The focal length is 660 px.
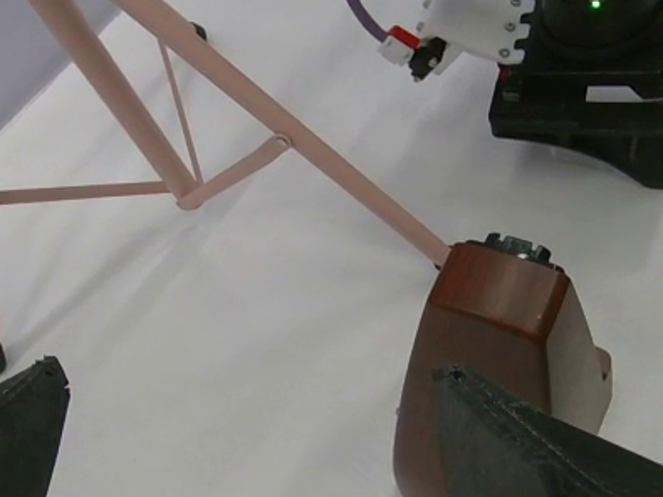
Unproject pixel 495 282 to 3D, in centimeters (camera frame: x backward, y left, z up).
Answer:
(-21.0, -5.1, -1.1)

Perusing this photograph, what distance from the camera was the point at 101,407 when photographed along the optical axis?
43.9cm

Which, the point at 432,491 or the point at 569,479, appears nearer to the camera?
the point at 569,479

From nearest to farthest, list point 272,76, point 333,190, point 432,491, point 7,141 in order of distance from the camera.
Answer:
point 432,491 → point 333,190 → point 272,76 → point 7,141

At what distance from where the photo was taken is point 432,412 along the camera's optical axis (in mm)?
261

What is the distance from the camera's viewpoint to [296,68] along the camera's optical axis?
563 millimetres

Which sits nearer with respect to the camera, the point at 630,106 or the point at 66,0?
the point at 66,0

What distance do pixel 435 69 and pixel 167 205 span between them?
22.9 centimetres

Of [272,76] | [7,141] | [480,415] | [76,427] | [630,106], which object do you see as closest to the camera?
[480,415]

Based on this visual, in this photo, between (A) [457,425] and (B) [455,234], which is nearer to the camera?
(A) [457,425]

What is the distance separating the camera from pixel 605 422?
0.37m

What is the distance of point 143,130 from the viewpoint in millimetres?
405

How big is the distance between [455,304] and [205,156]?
0.37 metres

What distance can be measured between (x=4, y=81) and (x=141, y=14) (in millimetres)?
376

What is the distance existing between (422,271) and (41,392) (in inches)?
13.10

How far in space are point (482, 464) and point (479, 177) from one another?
36.9cm

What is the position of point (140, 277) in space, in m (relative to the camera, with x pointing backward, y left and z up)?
(-0.488, 0.145, -0.022)

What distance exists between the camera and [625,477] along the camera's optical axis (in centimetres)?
8.3

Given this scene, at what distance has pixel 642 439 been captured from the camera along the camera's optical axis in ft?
1.18

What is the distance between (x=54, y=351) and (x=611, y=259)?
388 mm

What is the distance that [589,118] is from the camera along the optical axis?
0.38 metres

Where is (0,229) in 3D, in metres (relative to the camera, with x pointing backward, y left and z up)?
(-0.549, 0.286, 0.017)

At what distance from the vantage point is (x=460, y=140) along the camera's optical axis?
1.596 feet
